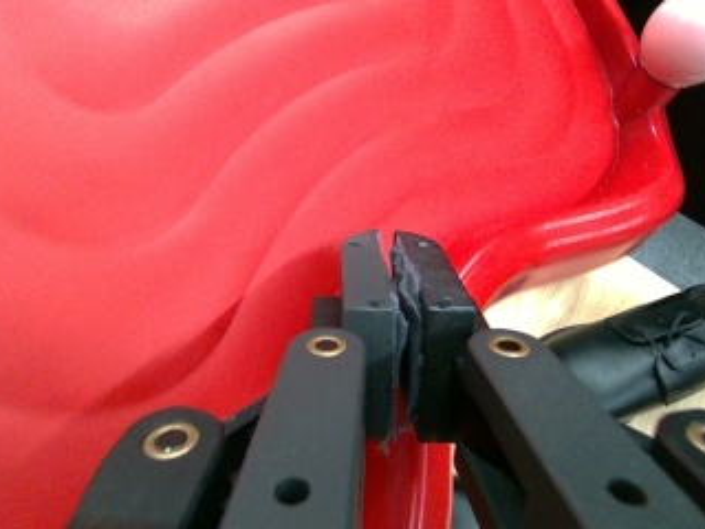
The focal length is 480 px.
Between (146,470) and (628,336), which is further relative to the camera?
(628,336)

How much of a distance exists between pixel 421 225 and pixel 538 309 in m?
0.423

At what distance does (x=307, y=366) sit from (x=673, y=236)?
1.703 meters

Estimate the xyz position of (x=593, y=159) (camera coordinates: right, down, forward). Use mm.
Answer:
(83, -36, 165)

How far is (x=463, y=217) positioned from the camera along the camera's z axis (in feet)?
0.455

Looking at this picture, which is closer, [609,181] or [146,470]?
[146,470]

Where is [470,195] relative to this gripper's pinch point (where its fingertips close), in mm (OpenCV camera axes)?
(28, -23, 31)

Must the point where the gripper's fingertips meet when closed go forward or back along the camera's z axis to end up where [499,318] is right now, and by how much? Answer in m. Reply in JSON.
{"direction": "forward", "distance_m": 0.385}

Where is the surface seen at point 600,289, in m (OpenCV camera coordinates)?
(0.278, 0.028, 0.542)

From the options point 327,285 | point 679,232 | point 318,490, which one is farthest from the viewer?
point 679,232

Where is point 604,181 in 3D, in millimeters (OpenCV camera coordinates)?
(86, -28, 165)

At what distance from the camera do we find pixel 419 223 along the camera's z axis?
0.135 meters

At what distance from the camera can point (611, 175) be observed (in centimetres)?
16.6

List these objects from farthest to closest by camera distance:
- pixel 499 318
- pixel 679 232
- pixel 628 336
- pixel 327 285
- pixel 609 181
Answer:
pixel 679 232
pixel 499 318
pixel 628 336
pixel 609 181
pixel 327 285

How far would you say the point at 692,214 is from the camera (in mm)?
1349

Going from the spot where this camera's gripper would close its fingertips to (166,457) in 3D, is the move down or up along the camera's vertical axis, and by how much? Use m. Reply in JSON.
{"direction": "down", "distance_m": 0.021}

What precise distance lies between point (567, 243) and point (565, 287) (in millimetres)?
443

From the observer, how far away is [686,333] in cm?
40.9

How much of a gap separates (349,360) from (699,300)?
0.485 m

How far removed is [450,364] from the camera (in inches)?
3.18

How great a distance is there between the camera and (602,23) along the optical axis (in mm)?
180

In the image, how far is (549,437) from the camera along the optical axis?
0.181ft

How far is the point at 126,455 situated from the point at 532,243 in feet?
0.352

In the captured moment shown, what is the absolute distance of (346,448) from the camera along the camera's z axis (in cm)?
5.4

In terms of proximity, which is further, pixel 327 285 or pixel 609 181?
pixel 609 181

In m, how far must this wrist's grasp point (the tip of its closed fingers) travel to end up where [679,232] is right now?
1.688

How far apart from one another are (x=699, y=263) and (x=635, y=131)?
5.062ft
